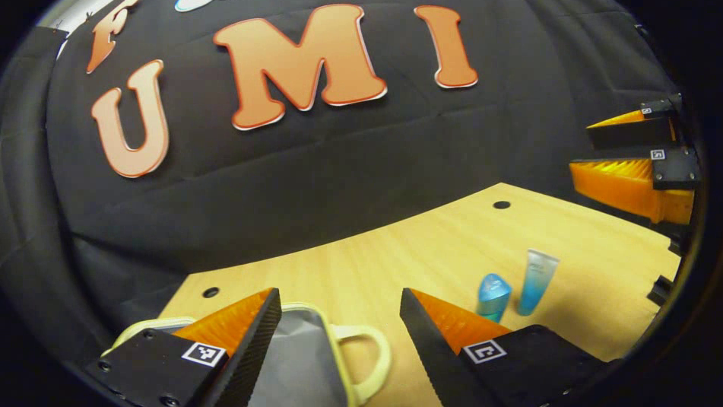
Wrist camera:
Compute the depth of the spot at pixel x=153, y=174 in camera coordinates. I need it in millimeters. Looks like 467 mm.
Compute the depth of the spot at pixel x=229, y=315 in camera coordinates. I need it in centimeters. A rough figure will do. About 10 cm from the camera.
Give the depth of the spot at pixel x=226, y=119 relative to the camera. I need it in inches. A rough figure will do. Roughly 19 in from the viewpoint.
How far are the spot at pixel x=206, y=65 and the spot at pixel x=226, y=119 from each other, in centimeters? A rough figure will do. approx 17 cm
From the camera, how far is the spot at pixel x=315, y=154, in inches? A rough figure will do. It's 23 in away.
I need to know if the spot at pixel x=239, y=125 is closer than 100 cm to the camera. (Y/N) Y
